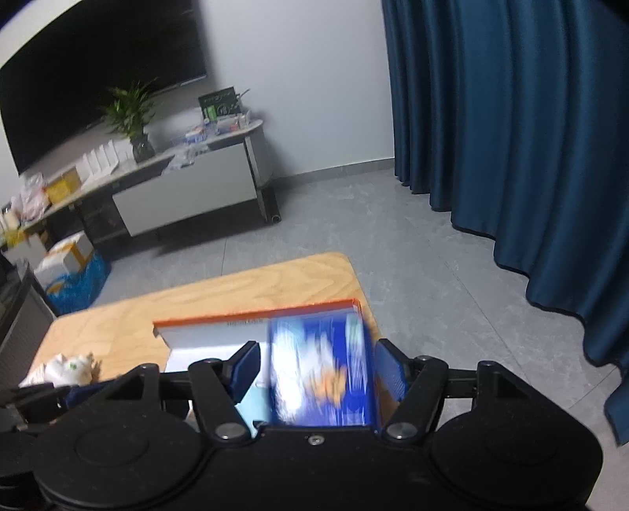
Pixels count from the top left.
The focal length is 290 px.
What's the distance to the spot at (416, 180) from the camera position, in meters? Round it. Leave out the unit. 1.28
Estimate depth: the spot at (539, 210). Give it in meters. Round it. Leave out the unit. 0.65
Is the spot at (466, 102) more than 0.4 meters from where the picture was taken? Yes
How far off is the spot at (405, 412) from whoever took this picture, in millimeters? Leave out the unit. 64
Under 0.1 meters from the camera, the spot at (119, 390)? Yes
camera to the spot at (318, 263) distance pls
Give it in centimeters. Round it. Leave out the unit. 40
